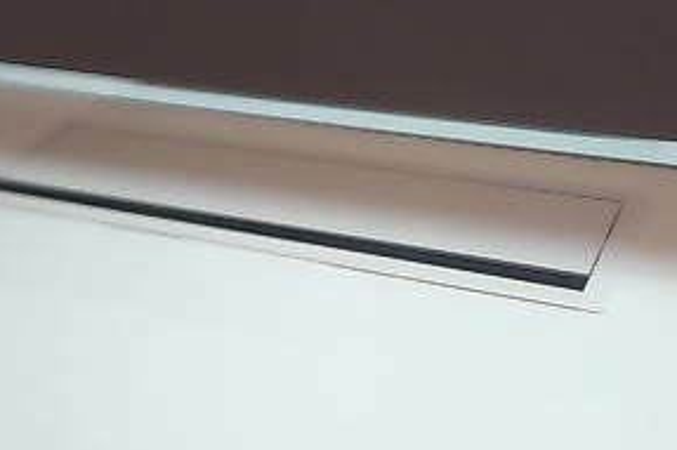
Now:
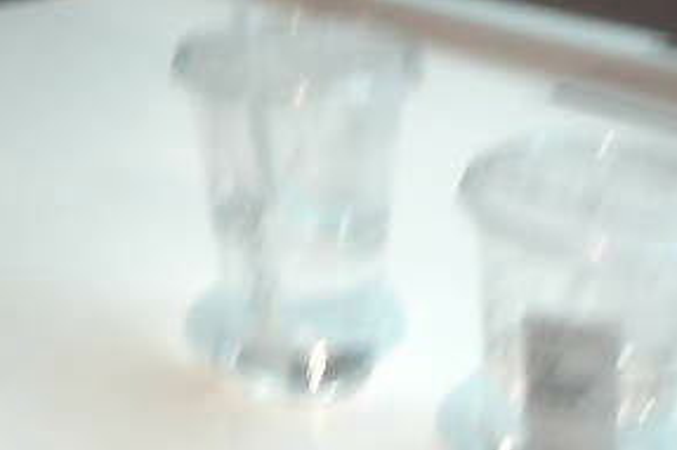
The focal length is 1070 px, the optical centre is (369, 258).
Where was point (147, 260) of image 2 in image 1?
out of view
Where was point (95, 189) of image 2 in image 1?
out of view
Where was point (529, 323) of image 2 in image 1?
out of view
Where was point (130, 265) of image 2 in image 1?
out of view
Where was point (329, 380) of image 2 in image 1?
out of view
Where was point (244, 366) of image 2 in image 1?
out of view
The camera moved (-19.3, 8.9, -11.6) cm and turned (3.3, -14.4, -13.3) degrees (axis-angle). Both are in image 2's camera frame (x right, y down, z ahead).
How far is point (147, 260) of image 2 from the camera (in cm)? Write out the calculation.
Match in image 1: out of view, so can't triangulate
Depth ≈ 56.5 cm
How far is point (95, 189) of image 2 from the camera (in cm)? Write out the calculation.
Match in image 1: out of view, so can't triangulate
Depth ≈ 64.4 cm
